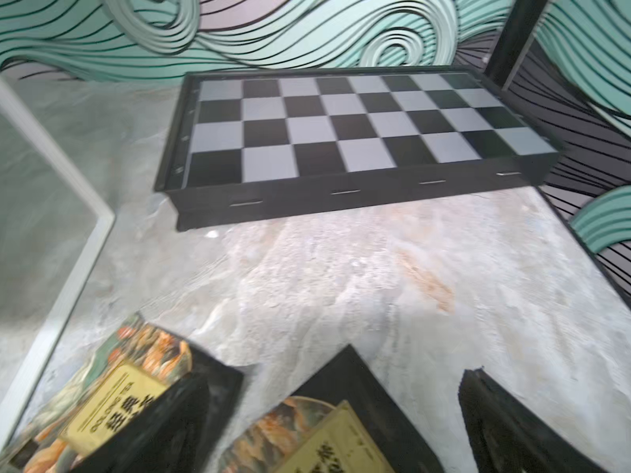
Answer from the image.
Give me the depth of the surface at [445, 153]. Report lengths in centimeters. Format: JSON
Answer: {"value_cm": 22.5}
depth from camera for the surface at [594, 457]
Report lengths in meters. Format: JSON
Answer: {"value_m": 0.135}
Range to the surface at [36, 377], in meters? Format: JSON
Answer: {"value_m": 0.154}
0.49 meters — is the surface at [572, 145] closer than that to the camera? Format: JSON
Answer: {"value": true}
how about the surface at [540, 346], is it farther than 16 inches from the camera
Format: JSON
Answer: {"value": false}
